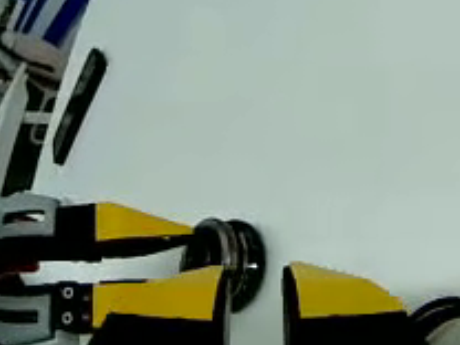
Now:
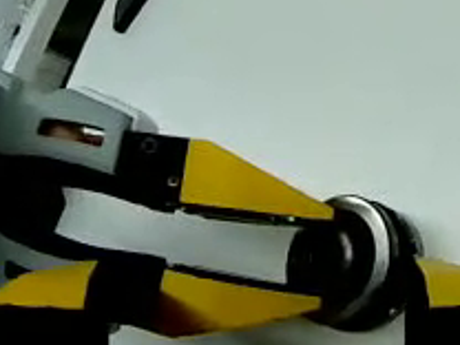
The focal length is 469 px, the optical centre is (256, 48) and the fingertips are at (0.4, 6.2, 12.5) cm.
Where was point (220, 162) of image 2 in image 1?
[117, 212]
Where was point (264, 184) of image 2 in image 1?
[147, 220]
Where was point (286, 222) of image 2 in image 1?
[168, 243]
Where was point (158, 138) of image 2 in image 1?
[76, 207]
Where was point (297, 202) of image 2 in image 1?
[169, 227]
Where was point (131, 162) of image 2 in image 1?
[63, 225]
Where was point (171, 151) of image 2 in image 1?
[86, 213]
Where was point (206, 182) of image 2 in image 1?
[110, 226]
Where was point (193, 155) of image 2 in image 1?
[99, 212]
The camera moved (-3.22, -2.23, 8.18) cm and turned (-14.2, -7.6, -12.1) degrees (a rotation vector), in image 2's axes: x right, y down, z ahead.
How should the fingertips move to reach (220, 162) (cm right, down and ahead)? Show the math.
In image 1: (117, 212)
Lens distortion: too large to triangulate
Depth by eye ≈ 13.6 cm
Right of the camera = (x − centre x) × depth / focal length = (220 − 256) × 13.6 / 469 = -1.0 cm
Down from the camera = (y − centre y) × depth / focal length = (162 − 48) × 13.6 / 469 = 3.3 cm
Offset = (right, down, depth) − fingertips = (-1.0, 3.3, 13.6) − (0.4, 6.2, 12.5) = (-1.4, -2.9, 1.1) cm
Is that point where the fingertips would close? no
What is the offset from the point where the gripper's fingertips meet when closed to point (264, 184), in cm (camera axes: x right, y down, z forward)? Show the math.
In image 1: (147, 220)
Lens distortion: too large to triangulate
Depth by eye ≈ 13.2 cm
Right of the camera ≈ 0.2 cm
Down from the camera ≈ 4.0 cm
Offset = (right, down, depth) − fingertips = (0.2, 4.0, 13.2) − (0.4, 6.2, 12.5) = (-0.2, -2.2, 0.7) cm
Is that point where the fingertips would close? no
